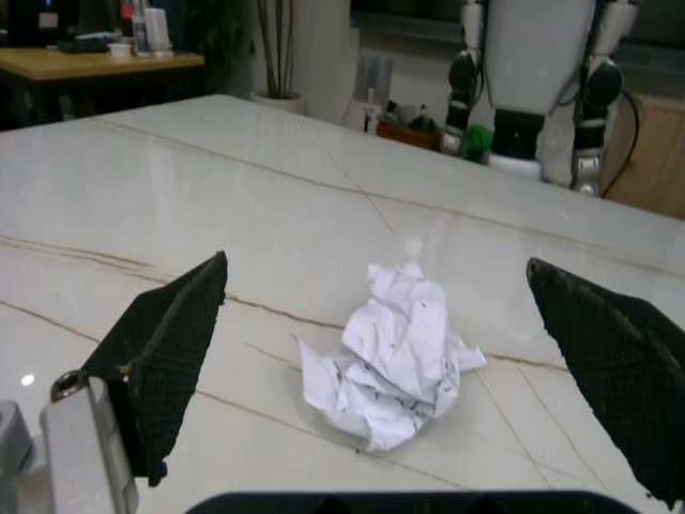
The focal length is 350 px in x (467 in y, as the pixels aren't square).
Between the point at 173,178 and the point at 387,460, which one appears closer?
the point at 387,460

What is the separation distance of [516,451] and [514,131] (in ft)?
2.17

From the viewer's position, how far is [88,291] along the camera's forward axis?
1.100 ft

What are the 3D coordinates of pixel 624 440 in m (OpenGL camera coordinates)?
(0.068, -0.033, -0.081)

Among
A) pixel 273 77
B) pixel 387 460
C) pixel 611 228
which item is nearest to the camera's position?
pixel 387 460

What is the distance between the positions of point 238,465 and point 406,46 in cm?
230.6

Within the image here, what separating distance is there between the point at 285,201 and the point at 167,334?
44.8 centimetres

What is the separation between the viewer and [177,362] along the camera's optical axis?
0.09m

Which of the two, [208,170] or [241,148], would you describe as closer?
[208,170]

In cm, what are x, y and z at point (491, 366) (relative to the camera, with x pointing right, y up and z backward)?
(13.6, -7.4, -30.5)

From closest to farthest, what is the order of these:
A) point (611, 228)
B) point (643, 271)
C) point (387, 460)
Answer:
point (387, 460) < point (643, 271) < point (611, 228)

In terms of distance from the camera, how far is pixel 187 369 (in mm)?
91

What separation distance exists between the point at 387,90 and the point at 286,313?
1.73m

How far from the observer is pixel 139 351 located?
0.249 ft

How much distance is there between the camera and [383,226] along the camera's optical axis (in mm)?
488

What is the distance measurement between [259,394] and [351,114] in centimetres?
239.7

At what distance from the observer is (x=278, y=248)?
0.42 m

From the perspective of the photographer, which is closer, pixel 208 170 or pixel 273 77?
pixel 208 170

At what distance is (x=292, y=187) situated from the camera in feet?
1.84

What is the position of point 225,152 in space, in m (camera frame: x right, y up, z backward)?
(-0.221, 0.151, -0.664)

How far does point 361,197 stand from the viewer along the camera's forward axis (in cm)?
55.4

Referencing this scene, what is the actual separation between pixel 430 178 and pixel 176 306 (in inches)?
24.17

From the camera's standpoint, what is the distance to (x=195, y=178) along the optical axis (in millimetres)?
558
